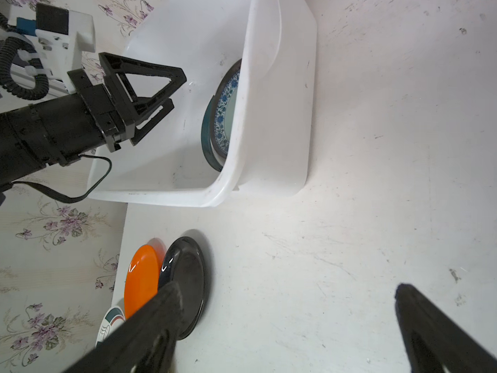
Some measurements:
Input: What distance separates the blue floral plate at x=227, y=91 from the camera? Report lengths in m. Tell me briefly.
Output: Maybe 0.413 m.
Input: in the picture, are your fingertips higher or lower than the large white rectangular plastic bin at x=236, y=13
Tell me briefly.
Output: The fingertips are lower in the picture.
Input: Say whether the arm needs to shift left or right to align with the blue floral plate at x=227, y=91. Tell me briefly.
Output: Looks like left.
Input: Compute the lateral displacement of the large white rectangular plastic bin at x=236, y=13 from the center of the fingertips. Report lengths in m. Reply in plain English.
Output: 0.082 m left to line up with the large white rectangular plastic bin.
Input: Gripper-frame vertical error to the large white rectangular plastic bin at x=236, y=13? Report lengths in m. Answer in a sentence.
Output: For the arm to point straight at the large white rectangular plastic bin at x=236, y=13, its up/down shift in the tool frame is 0.120 m up.
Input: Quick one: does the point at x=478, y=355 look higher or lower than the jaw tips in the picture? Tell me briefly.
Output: In the picture, the point at x=478, y=355 appears lower than the jaw tips.
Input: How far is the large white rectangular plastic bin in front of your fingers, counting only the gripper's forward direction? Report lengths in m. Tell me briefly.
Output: 0.387 m ahead.
